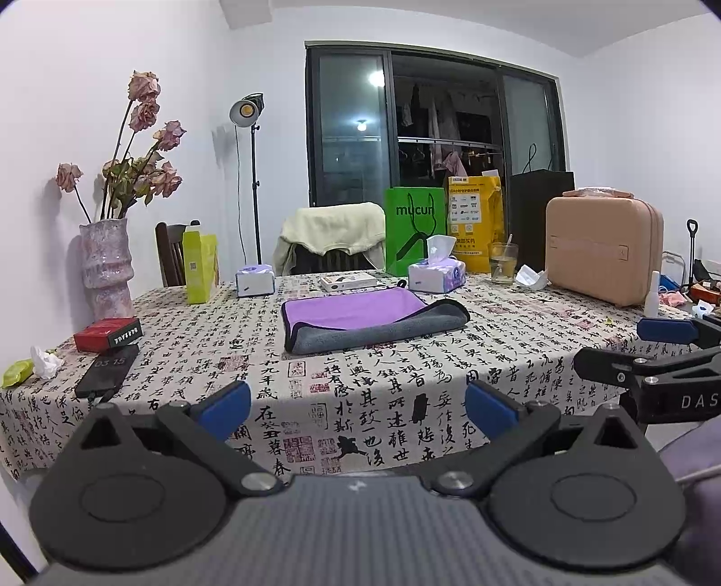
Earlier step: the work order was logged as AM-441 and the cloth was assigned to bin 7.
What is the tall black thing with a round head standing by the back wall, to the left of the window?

A lamp on a stand

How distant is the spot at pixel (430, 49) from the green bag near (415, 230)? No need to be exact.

approx. 2.2 m

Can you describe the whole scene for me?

A table covered with a cloth printed with Chinese characters stands in a white-walled room, with a folded purple and grey cloth near its middle. Around it are a vase of dried-looking flowers, tissue packs, bags, a cup and a pinkish case. Behind the table are a chair, a lamp on a stand and a dark-framed window, and black robot gripper parts fill the foreground.

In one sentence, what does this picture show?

It shows a robot gripper's view of a cluttered table with a patterned cloth in a white room.

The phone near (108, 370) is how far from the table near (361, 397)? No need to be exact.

approx. 0.4 m

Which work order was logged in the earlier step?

AM-441

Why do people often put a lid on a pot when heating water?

A lid keeps heat in, so the water boils faster.

